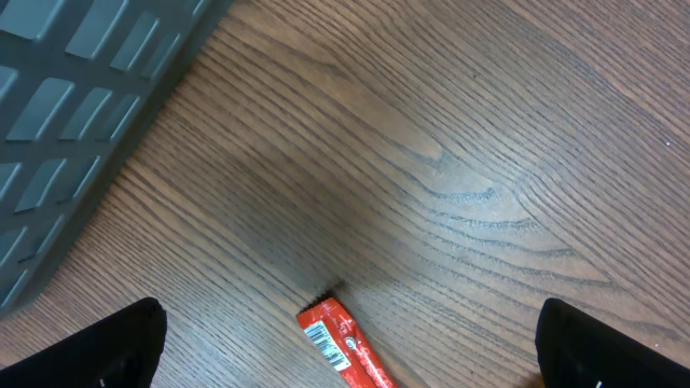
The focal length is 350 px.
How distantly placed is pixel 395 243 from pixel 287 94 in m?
0.113

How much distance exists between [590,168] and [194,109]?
0.245 meters

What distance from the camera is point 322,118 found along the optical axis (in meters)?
0.214

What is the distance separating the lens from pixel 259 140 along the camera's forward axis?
0.217 metres

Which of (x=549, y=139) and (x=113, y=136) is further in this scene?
(x=549, y=139)

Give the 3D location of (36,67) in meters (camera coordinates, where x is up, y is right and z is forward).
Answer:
(0.040, -0.098, 0.110)

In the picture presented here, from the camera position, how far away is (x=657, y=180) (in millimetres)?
208

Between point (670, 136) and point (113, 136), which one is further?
point (670, 136)

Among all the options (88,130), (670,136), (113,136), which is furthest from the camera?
(670,136)

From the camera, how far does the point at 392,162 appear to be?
214 millimetres

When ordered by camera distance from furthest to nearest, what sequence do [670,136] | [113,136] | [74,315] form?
[74,315]
[670,136]
[113,136]

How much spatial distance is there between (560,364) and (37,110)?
0.585 ft

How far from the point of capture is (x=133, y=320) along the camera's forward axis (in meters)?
0.079

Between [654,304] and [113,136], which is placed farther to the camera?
[654,304]

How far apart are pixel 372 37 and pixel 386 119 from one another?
4.9 centimetres

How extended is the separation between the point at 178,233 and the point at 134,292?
2.03 inches

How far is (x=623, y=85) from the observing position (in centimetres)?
20.4

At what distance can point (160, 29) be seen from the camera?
153 millimetres

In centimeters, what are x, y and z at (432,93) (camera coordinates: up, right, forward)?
(6.1, 5.1, 21.0)

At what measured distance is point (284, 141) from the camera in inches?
8.52

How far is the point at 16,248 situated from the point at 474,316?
25.2 centimetres

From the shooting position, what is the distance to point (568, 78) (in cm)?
20.5

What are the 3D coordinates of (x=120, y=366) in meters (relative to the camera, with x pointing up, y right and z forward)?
(-0.037, -0.049, 0.075)
